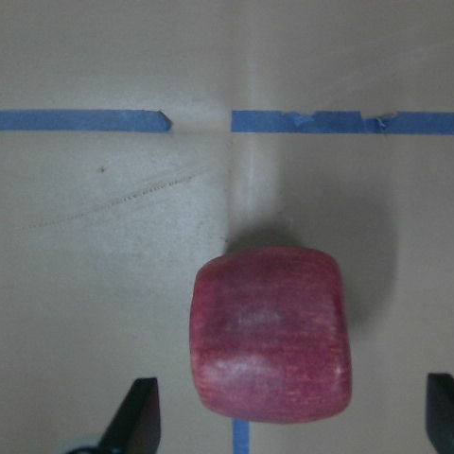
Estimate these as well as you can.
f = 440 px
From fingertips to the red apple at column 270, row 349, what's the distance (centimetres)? 1.4 cm.
